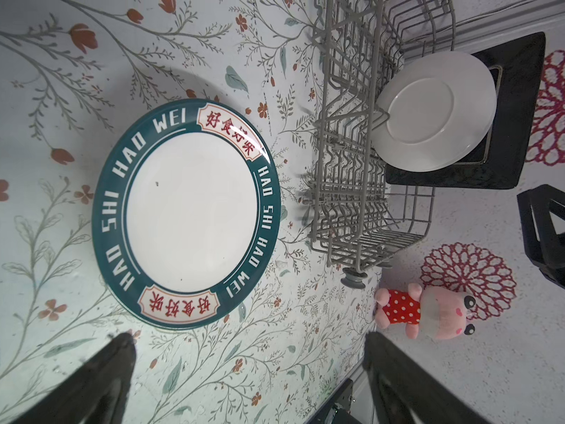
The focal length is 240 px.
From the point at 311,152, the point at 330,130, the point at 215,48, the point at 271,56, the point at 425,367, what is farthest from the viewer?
the point at 425,367

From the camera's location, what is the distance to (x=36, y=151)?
0.124 meters

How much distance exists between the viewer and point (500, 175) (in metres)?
0.401

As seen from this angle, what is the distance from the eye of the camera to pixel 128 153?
141 millimetres

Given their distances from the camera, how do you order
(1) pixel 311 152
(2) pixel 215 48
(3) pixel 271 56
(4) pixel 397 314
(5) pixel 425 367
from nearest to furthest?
1. (2) pixel 215 48
2. (3) pixel 271 56
3. (1) pixel 311 152
4. (4) pixel 397 314
5. (5) pixel 425 367

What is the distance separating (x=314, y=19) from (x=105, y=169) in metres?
0.311

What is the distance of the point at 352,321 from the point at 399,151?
33.9cm

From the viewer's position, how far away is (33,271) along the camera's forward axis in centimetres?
12.9

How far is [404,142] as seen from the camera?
1.418 ft

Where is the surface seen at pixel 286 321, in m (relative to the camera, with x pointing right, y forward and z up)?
(0.004, 0.341, -0.146)

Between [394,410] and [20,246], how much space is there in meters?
0.200

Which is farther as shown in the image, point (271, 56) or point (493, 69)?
point (493, 69)

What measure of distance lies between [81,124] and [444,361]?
2.730 ft

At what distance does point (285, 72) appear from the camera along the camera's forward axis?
0.910 ft

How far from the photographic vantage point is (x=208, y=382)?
0.802 feet

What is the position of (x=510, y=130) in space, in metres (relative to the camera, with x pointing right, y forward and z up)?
(0.336, 0.393, 0.114)

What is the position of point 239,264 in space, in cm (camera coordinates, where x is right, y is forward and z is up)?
(-4.5, 23.2, -4.8)

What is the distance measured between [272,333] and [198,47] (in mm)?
314

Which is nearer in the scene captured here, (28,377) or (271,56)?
(28,377)

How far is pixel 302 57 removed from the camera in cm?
29.8

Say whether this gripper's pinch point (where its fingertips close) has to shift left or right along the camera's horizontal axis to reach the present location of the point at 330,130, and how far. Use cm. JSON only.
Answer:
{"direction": "right", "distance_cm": 7.9}

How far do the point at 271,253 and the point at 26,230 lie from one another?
19.2 centimetres

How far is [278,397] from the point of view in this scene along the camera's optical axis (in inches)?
13.78

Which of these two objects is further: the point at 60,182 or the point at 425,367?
the point at 425,367

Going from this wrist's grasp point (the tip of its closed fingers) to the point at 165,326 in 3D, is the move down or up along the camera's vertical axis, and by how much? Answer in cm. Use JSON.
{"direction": "down", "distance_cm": 3.0}

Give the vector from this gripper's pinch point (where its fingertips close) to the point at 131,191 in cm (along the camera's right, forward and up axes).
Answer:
(-9.2, 5.5, 6.3)

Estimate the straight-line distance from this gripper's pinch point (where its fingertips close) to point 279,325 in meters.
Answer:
0.252
